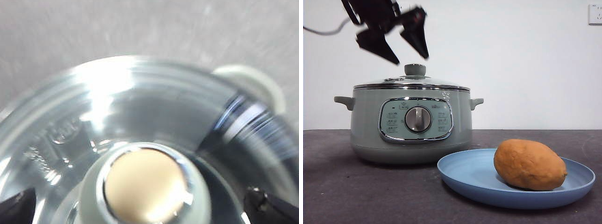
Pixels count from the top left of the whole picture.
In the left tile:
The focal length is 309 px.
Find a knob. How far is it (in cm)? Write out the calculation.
Position in the image: (147, 205)
Opposite edges: (116, 216), (174, 160)
Size in the image = √((174 - 116)² + (216 - 160)²) = 81 px
Actual size ≈ 3.9 cm
Depth = focal length × actual size / size in the image = 309 × 3.9 / 81 = 14.9 cm
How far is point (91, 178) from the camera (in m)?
0.17
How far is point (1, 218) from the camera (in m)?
0.10
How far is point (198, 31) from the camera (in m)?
0.45
